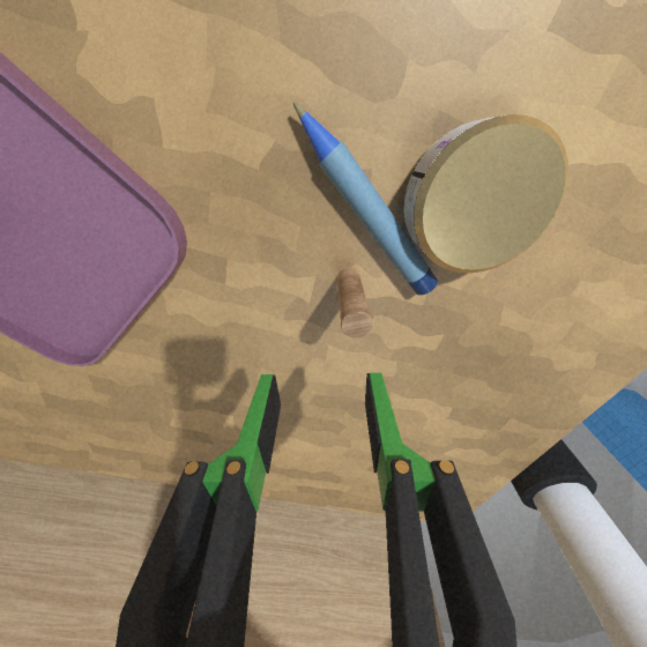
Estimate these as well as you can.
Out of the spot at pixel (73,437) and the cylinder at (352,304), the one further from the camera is the spot at pixel (73,437).
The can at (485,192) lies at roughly 15.3cm from the camera.
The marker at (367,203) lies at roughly 17.2cm from the camera.
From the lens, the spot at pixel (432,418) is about 31.0cm away.
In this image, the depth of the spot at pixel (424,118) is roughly 16.4cm.
